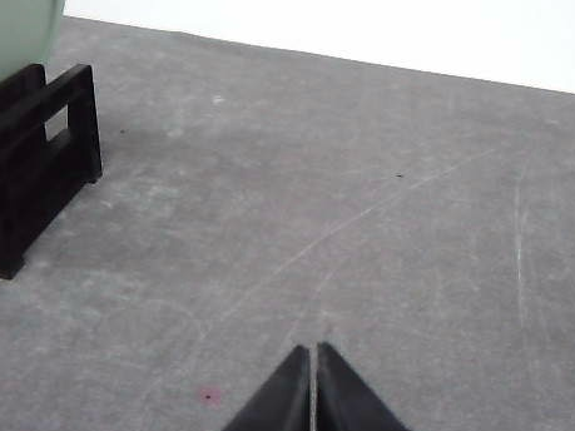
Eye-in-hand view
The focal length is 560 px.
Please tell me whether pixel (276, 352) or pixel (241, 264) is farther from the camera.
pixel (241, 264)
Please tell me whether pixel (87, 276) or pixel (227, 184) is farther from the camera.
pixel (227, 184)
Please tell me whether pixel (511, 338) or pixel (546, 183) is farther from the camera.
pixel (546, 183)
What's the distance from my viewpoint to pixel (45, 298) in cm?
29.4 centimeters
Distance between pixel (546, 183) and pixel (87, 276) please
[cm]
36.4 centimeters
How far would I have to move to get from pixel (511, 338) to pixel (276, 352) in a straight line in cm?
13.0 centimeters
